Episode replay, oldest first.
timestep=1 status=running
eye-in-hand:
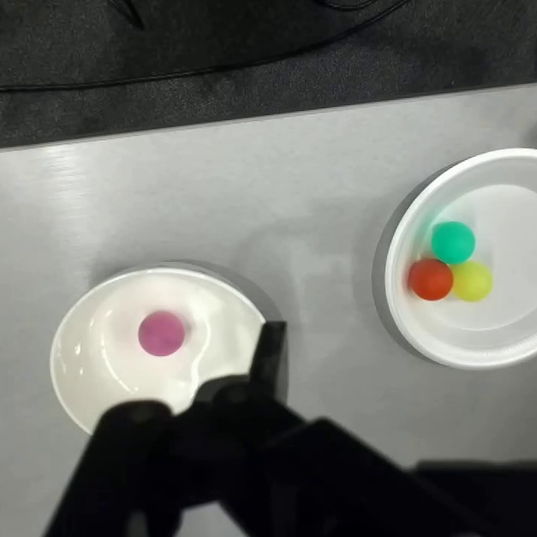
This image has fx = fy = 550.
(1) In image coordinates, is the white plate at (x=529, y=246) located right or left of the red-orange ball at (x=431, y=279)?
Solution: right
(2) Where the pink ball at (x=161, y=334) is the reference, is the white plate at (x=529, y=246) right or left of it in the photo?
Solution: right
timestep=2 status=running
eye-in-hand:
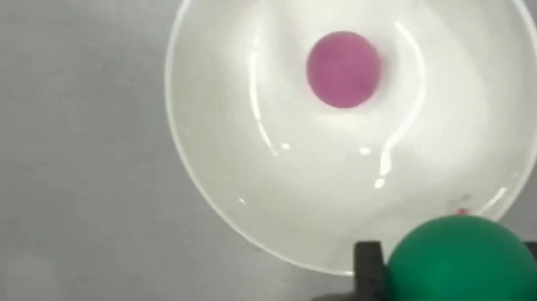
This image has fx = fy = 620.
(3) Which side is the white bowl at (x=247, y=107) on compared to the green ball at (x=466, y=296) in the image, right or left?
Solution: left
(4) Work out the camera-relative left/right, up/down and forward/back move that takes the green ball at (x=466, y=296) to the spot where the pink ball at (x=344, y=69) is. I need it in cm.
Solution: left: 2.5 centimetres, then up: 8.9 centimetres, then forward: 17.2 centimetres
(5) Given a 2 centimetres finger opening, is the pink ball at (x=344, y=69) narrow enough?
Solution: no
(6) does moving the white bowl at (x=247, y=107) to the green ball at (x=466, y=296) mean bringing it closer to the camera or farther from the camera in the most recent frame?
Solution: closer
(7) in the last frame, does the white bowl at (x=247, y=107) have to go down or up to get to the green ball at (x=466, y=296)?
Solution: down
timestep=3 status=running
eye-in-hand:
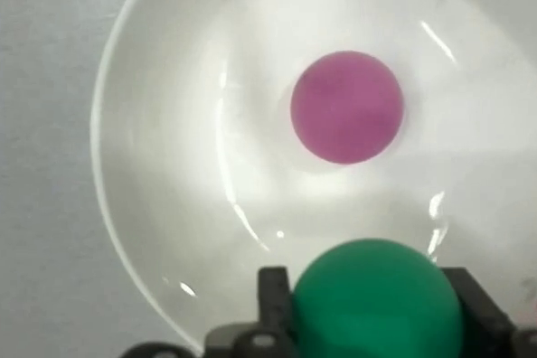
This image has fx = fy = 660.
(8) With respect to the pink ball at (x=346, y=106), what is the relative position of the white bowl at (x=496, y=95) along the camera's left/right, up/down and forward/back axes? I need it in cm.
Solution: right: 5.7 centimetres, then up: 0.6 centimetres, then forward: 1.4 centimetres
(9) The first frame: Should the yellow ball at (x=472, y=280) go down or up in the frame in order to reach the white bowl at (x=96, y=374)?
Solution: down
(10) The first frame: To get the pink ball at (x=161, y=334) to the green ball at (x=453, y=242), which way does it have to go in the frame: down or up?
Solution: up
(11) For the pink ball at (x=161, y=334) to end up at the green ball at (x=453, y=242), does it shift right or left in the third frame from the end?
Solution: right
